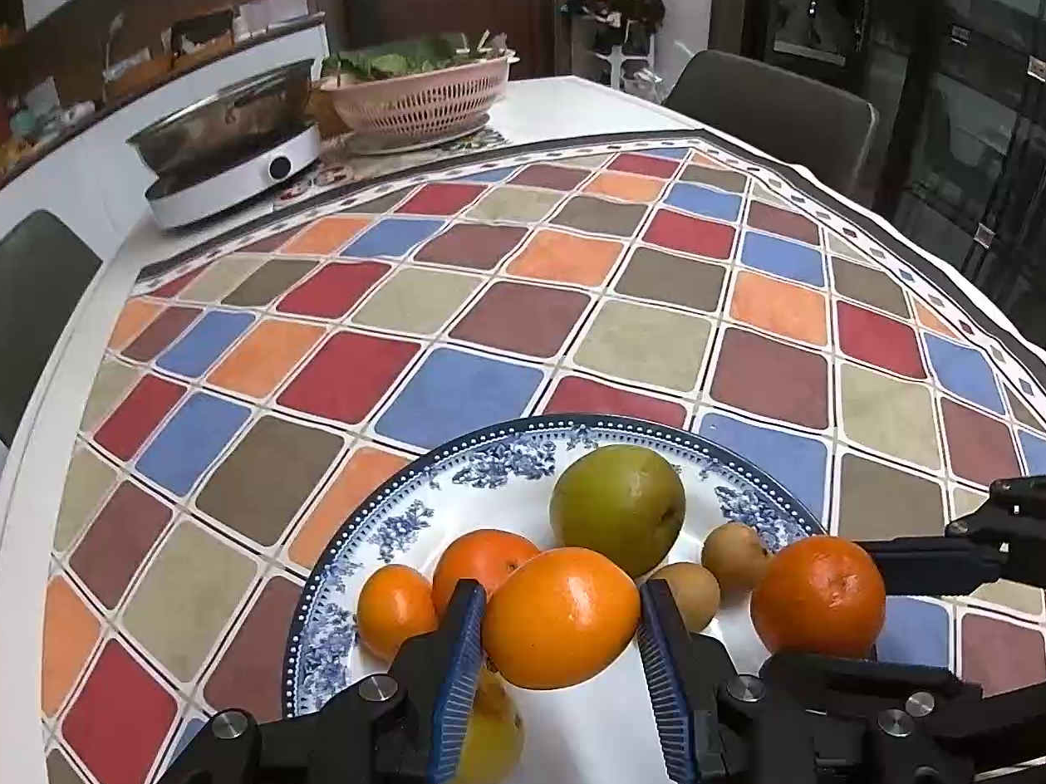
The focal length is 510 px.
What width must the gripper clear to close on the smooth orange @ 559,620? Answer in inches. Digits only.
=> 1.4
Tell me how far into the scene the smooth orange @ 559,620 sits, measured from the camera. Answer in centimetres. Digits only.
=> 10.2
